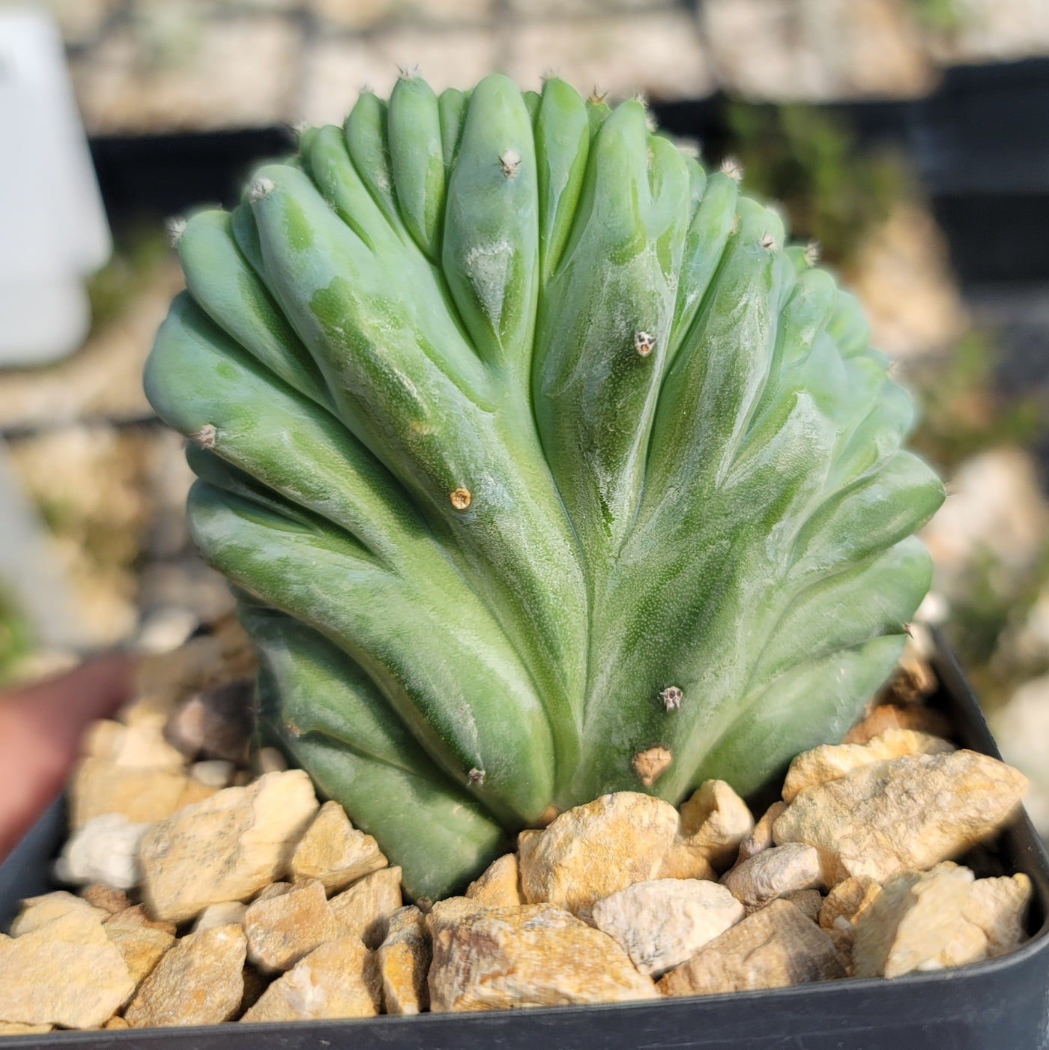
What width must the gripper clear to close on the crested cactus at [536, 466]? Answer: 67 mm
Report the longest visible dimension of the tan gravel stone at [903, 814]. Answer: 21 mm
The crested cactus at [536, 466] — depth? Answer: 135 mm
How far does the tan gravel stone at [903, 814] lie from the point of view of this shot? Answer: 134 mm
